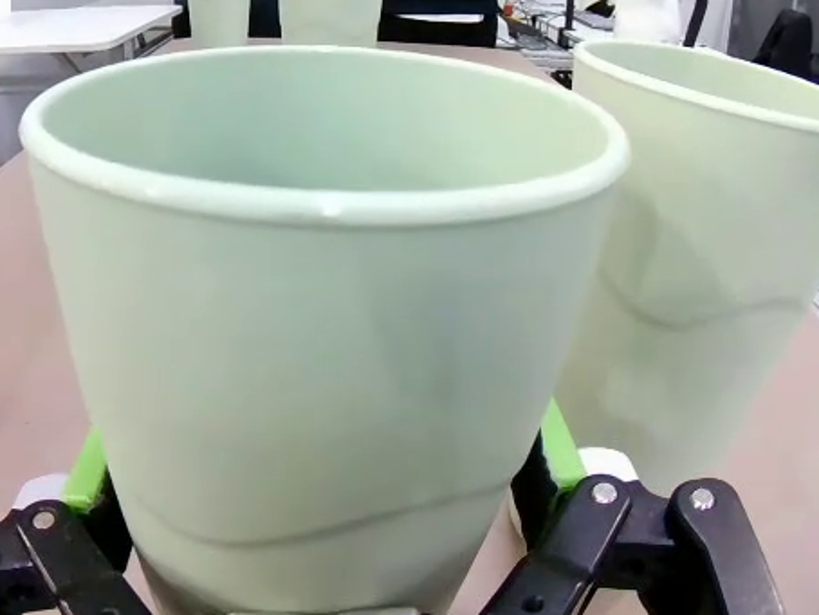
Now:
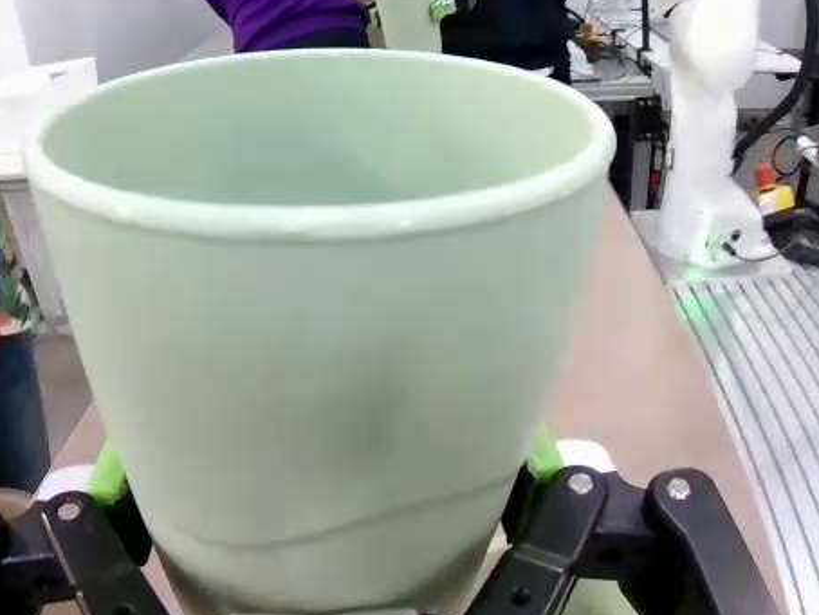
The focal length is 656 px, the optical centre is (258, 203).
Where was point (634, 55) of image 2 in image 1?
[555, 34]
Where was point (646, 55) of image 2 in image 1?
[569, 33]
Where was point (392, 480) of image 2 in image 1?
on the gripper
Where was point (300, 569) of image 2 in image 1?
moved
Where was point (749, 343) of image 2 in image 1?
hidden
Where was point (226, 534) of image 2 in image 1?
on the gripper
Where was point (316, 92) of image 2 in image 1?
moved
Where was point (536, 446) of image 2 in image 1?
on the gripper
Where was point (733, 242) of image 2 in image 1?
hidden
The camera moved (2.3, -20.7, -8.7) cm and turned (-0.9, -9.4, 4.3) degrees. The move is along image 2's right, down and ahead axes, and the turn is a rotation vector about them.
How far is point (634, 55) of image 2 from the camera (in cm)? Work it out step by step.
Match in image 1: (555, 34)
Lens distortion: too large to triangulate
Depth by eye ≈ 205.5 cm
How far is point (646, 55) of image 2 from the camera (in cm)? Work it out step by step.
Match in image 1: (569, 33)
Lens distortion: too large to triangulate
Depth by eye ≈ 189.9 cm
